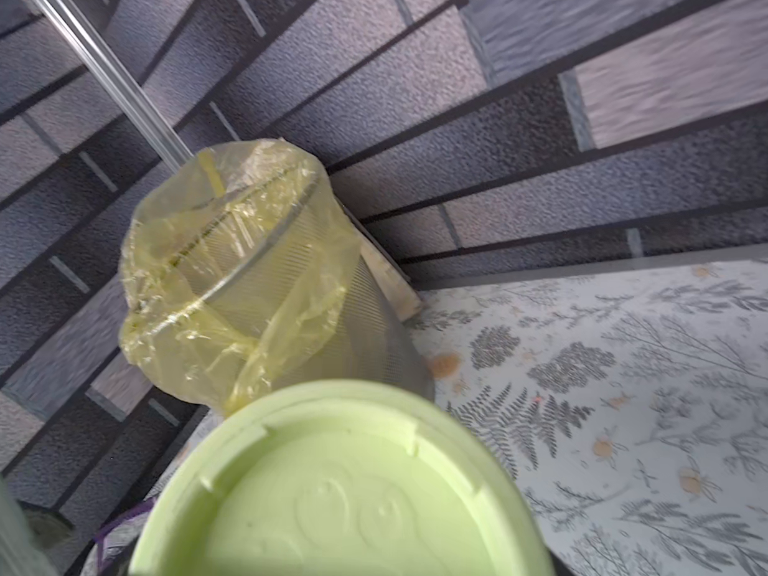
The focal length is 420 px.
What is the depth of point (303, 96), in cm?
57.4
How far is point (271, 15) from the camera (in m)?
0.517
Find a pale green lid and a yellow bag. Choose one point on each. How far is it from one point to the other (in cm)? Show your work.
Pale green lid: pixel (340, 552), depth ≈ 8.1 cm
Yellow bag: pixel (216, 246), depth ≈ 50.6 cm
Gap in the image plane ≈ 18.3 cm
Depth gap = 50.6 − 8.1 = 42.5 cm
Total distance = √(gap in the image plane² + depth gap²) = √(18.3² + 42.5²) = 46.3 cm
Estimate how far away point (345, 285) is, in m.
0.333
